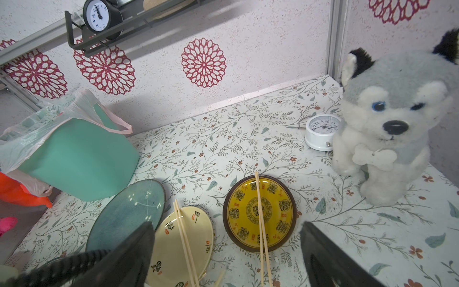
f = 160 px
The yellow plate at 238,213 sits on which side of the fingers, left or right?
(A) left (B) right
(B) right
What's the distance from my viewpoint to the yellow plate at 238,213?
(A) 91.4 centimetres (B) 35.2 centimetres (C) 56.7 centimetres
(B) 35.2 centimetres
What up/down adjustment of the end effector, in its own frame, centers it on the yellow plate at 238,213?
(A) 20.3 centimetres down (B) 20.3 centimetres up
(A) 20.3 centimetres down
